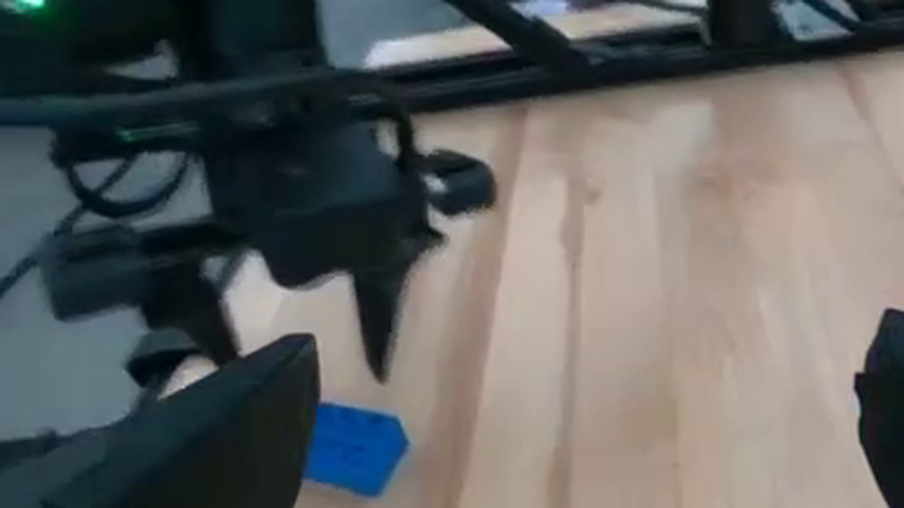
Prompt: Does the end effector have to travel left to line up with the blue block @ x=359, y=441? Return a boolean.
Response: True

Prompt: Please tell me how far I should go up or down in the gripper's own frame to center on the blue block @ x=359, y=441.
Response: Down by 147 millimeters

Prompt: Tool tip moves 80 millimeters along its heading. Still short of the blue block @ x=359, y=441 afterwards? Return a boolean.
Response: True

